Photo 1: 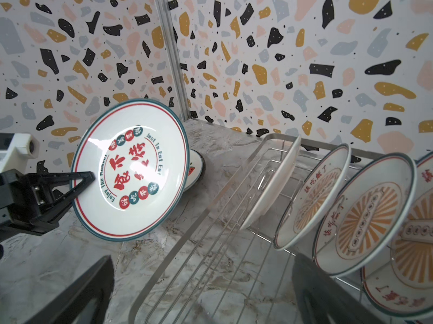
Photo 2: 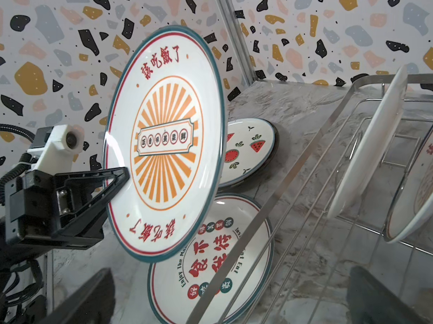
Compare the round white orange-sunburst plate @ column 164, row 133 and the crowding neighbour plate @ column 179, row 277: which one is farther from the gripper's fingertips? the crowding neighbour plate
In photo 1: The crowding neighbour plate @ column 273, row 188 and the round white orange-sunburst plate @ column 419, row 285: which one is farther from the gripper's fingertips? the round white orange-sunburst plate
